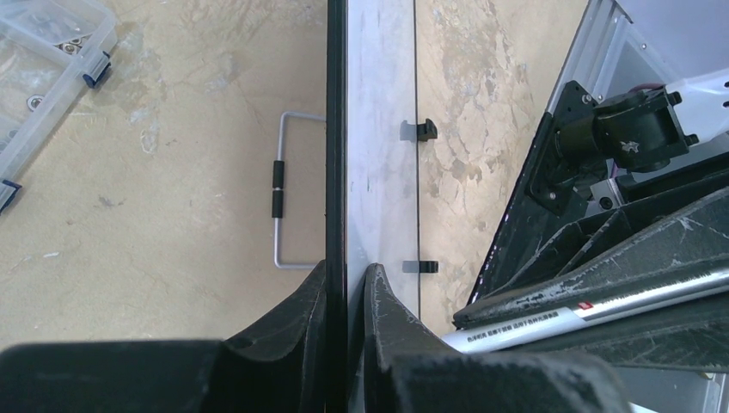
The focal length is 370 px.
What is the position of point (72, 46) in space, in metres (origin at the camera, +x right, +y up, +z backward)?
(-0.235, 0.129, -0.288)

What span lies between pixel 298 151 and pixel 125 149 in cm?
14.6

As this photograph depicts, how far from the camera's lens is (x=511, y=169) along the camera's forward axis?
0.482m

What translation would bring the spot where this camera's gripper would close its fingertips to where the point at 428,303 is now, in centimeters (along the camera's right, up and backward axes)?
(7.3, -8.0, -26.5)

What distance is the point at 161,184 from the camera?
31.3 cm

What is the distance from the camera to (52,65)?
277mm

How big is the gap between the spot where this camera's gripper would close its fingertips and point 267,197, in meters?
0.223

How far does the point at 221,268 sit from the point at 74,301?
108 mm

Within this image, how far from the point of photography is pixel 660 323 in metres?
0.103

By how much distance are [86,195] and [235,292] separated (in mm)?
141

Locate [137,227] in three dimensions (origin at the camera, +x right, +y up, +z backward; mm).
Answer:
(-193, -15, -303)

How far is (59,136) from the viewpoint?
0.287 m

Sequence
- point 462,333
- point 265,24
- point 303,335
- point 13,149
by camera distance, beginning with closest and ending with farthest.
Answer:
point 303,335
point 462,333
point 13,149
point 265,24

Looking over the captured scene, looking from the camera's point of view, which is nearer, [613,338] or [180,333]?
[613,338]

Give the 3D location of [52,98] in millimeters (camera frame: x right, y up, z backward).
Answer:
(-238, 83, -272)

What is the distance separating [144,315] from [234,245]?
8.9 cm

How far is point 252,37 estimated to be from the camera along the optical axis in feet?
1.168

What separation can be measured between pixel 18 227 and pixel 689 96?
23.68 inches

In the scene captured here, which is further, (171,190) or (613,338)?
(171,190)

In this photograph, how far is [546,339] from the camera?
0.116 meters

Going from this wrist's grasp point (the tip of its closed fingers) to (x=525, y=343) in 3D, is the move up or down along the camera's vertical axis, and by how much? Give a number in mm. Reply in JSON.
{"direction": "down", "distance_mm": 19}

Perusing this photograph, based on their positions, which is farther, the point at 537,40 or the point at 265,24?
the point at 537,40

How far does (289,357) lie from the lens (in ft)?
0.202

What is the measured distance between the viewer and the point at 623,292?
10.6 cm

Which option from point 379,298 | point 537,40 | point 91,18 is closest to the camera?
point 379,298

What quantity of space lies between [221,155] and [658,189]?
1.040 feet

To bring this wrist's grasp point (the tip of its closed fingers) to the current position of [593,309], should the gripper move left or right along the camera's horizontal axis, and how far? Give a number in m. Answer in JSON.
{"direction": "right", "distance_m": 0.075}
